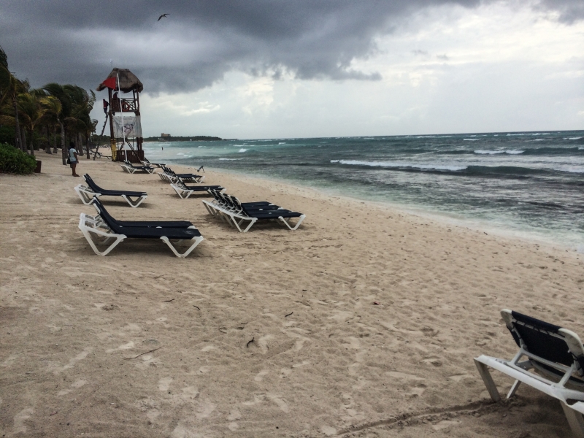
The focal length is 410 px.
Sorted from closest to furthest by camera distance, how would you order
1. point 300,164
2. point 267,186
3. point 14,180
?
point 14,180
point 267,186
point 300,164

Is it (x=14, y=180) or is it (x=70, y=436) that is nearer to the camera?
(x=70, y=436)

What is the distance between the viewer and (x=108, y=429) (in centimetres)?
258

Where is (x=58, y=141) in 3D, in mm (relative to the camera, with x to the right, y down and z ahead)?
(-27728, -9127, 49062)

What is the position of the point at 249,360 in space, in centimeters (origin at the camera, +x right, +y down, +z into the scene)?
(-37, 123, 360)

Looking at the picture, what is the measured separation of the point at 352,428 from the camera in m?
2.80

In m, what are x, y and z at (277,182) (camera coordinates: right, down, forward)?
(-0.78, -1.89, 21.62)

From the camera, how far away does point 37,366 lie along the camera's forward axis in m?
3.14

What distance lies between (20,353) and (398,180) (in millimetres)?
20780

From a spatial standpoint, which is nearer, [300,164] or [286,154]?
[300,164]

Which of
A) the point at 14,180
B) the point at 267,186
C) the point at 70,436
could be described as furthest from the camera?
the point at 267,186

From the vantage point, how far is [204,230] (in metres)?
8.49

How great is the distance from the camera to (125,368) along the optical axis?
325 cm

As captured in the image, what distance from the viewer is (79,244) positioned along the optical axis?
6.41 metres

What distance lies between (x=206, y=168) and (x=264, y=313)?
29.1 meters

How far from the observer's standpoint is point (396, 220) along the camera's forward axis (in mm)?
10758

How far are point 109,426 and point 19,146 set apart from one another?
82.7 feet

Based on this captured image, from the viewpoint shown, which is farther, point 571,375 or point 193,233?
point 193,233

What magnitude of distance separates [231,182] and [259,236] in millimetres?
12025

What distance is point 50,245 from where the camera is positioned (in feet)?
20.1

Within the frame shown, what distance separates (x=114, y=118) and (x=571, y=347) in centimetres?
3051

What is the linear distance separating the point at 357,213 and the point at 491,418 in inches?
350

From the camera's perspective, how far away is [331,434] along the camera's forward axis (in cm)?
273
